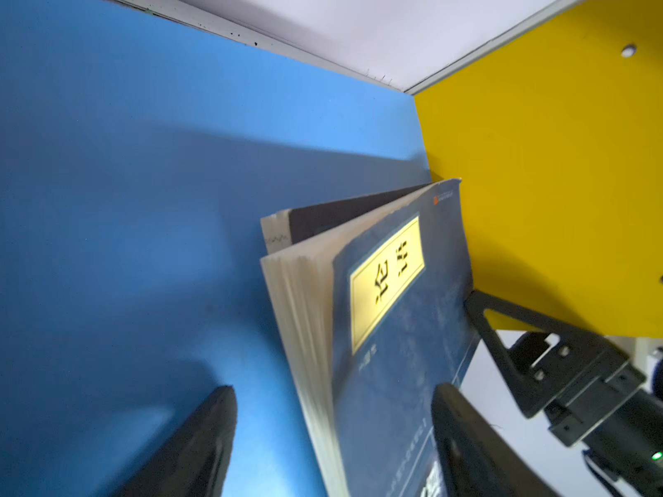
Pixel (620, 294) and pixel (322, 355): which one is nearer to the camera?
pixel (322, 355)
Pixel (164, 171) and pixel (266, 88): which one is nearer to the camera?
pixel (164, 171)
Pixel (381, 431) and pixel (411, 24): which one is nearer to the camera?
pixel (381, 431)
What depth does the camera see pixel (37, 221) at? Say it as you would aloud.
seven centimetres
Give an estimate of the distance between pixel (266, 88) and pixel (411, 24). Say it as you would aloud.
thirty-nine centimetres
